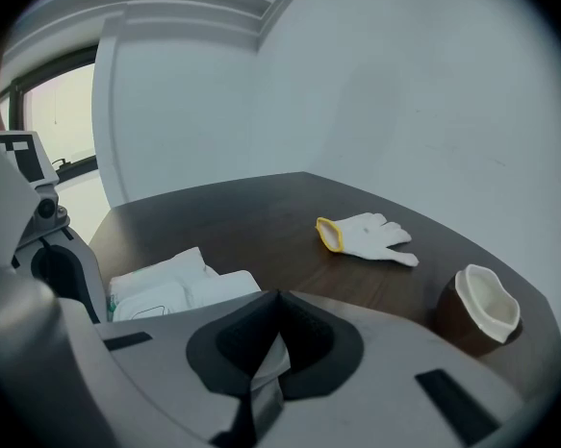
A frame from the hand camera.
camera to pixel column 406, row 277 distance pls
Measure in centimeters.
16.7 centimeters
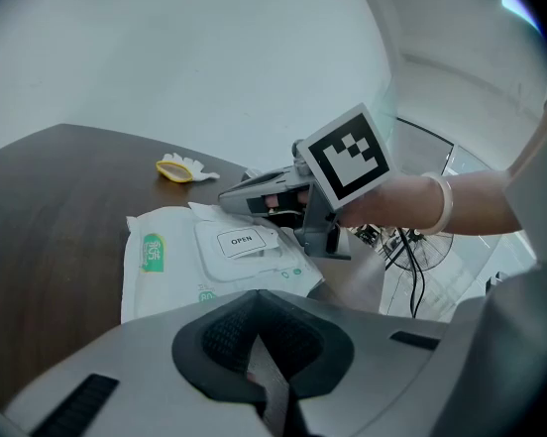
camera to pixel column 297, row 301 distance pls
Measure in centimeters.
8.8 centimeters
